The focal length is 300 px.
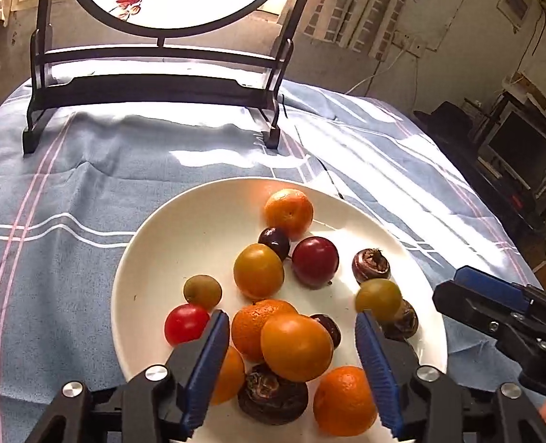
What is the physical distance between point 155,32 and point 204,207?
0.26m

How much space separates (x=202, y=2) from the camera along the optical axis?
0.30 meters

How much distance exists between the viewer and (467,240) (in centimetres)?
39.2

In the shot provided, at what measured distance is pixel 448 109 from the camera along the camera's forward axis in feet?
3.67

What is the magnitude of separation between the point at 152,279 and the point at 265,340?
0.330ft

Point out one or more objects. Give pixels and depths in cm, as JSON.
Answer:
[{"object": "white plate", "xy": [160, 237], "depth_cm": 21.2}]

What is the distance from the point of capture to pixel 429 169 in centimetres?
53.0

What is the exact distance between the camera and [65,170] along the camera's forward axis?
25.8 centimetres

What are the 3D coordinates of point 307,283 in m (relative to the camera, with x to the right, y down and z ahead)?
(0.028, 0.050, 0.236)

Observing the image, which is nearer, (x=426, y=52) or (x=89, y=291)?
(x=89, y=291)

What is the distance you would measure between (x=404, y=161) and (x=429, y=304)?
366 mm

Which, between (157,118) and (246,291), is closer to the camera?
(246,291)

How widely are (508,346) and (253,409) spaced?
14.1 cm

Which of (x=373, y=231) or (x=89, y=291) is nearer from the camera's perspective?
(x=89, y=291)

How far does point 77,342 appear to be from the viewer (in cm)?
14.5

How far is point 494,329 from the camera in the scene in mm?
105

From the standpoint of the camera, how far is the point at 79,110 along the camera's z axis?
13.45 inches

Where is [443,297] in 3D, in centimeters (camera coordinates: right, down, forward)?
(8.9, 3.9, 13.2)
